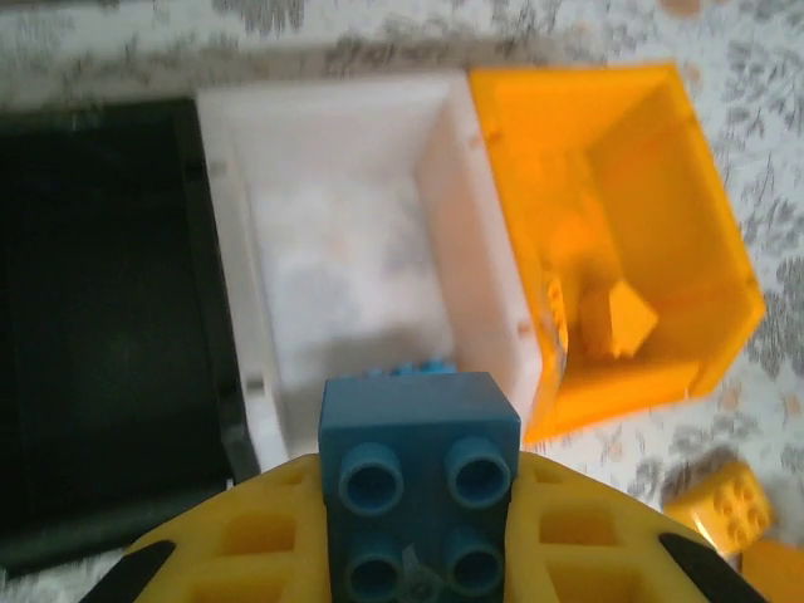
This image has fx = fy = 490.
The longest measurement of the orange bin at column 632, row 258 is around 179 millimetres.
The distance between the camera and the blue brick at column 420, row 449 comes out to 76 millimetres.
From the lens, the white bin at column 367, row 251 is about 281 millimetres away.
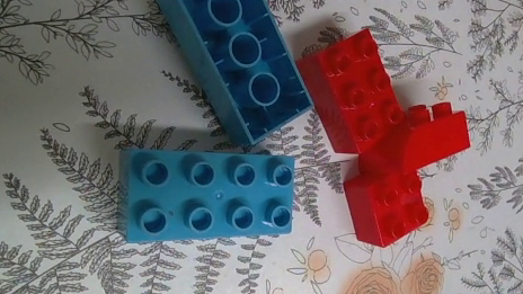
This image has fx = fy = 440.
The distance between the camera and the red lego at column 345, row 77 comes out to 191 millimetres.
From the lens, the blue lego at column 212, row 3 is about 161 millimetres away.
